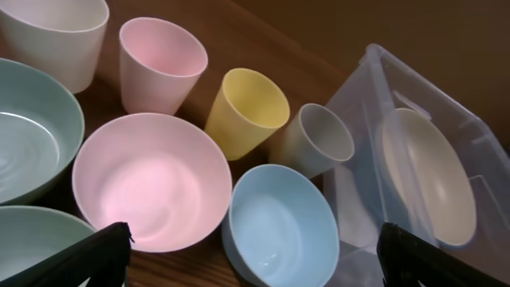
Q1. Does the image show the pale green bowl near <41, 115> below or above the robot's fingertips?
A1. above

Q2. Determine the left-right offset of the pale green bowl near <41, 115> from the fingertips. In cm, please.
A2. left: 18.6 cm

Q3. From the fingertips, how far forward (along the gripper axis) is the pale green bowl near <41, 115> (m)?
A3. 0.140 m

